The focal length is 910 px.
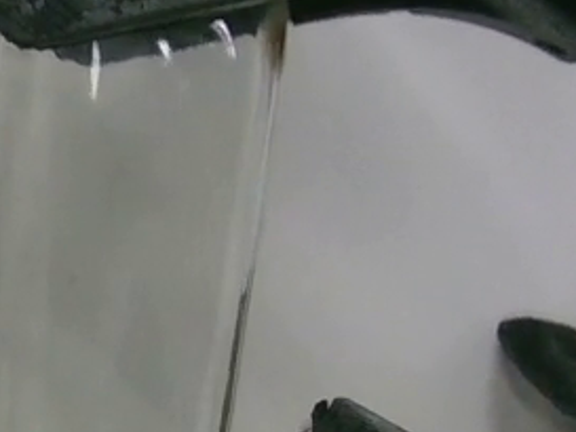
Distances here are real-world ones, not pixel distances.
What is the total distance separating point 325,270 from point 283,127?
0.064 m

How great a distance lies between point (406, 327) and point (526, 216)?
0.095 metres

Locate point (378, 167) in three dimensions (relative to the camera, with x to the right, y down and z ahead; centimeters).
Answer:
(3.8, -2.1, 43.4)

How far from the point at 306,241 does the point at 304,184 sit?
0.96 inches

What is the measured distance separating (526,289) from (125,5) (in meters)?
0.374

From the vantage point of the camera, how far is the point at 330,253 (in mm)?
414

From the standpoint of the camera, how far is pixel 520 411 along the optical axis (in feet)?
1.583

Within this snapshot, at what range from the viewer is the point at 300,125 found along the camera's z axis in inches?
16.04

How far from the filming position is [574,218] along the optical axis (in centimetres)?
51.4

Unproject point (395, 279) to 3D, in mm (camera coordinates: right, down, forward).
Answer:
(46, 29, 436)

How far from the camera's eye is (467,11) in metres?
0.216

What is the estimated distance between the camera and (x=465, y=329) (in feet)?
1.516

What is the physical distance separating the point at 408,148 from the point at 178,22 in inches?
11.79

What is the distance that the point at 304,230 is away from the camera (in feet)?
1.331

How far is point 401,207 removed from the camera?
0.441 m

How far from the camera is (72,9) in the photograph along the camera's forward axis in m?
0.150

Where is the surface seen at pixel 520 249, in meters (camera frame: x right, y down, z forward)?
(0.109, 0.018, 0.488)
